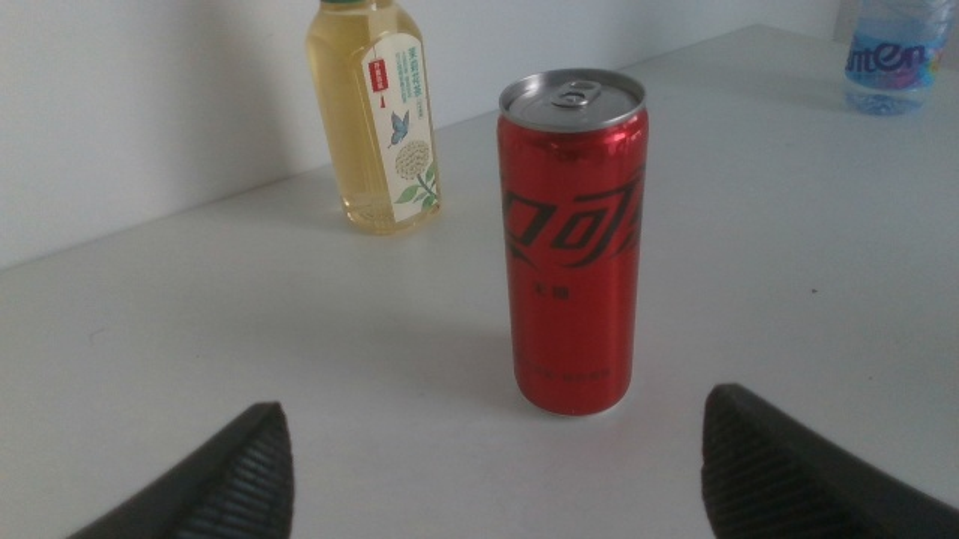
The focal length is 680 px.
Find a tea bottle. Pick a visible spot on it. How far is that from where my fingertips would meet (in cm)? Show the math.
Where the fingertips would meet: at (502, 445), depth ≈ 11.9 cm
Tea bottle: at (379, 122), depth ≈ 41.8 cm
Forward = object depth - fingertip depth = 41.8 - 11.9 = 29.9 cm
Right of the fingertips ≈ -6.5 cm
Down from the fingertips ≈ -12.1 cm
Total distance = √(forward² + right² + down²) = √(29.9² + (-6.5)² + (-12.1)²) = 32.9 cm
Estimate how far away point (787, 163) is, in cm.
49.1
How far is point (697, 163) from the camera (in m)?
0.503
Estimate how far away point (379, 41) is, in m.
0.394
